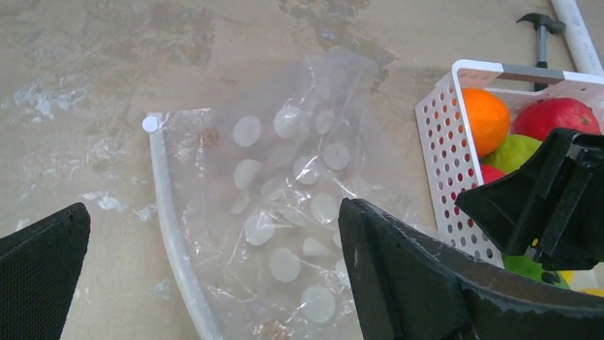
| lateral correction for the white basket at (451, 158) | right by 22cm |
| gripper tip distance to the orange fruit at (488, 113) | 37cm |
